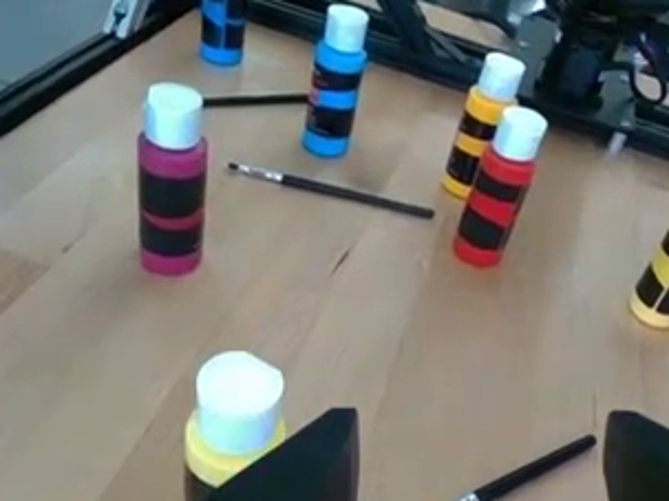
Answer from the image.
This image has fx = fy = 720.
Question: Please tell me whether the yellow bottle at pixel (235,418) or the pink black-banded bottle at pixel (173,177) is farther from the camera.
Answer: the pink black-banded bottle

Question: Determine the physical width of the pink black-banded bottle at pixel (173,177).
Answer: about 0.033 metres

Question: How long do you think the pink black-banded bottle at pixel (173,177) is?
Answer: about 0.102 metres

